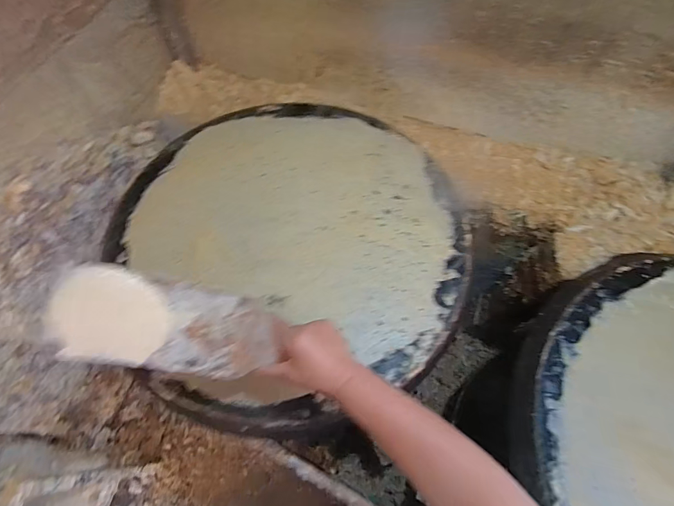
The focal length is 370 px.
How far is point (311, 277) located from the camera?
603 millimetres

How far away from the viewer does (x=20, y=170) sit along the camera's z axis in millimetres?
701

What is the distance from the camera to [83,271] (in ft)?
1.375

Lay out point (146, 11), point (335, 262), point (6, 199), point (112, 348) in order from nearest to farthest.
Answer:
1. point (112, 348)
2. point (335, 262)
3. point (6, 199)
4. point (146, 11)

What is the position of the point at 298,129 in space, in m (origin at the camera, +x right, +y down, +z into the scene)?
(-0.081, -0.257, 0.766)

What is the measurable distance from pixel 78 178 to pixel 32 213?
0.124 m

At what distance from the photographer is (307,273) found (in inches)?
23.84

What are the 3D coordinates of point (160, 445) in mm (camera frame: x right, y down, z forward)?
(-556, 607, 1165)

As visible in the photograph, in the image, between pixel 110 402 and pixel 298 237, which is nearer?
pixel 298 237

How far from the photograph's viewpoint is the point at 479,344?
129.4 centimetres

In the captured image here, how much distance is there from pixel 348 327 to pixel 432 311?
5.33 inches

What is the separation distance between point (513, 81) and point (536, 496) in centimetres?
72.5

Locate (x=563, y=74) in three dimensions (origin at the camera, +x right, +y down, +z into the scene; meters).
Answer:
(0.435, -0.341, 0.707)

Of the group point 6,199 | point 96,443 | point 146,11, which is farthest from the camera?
point 96,443

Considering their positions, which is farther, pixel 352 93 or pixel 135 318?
pixel 352 93

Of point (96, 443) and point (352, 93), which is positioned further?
point (96, 443)

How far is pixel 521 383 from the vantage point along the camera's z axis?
553 millimetres

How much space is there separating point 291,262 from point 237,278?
0.299 feet

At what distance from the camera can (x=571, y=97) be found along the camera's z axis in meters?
0.739

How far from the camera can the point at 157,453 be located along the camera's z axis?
1.153m

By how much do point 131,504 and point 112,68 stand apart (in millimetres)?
1155

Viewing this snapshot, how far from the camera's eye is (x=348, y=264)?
0.613 meters

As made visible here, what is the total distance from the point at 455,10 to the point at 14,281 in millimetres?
1013
